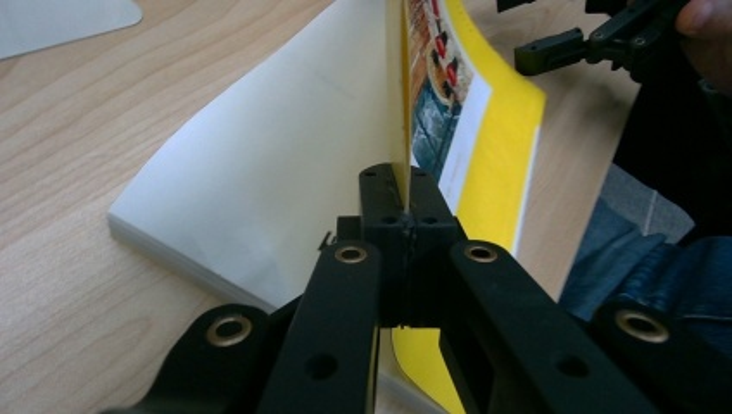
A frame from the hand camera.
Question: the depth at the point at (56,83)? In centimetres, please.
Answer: 15 centimetres

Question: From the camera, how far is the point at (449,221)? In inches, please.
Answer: 3 inches

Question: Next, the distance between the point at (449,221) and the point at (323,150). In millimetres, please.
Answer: 107 millimetres

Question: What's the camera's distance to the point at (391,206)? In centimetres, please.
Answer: 10 centimetres

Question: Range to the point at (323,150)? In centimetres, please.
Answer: 18 centimetres

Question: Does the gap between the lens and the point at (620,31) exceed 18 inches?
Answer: no

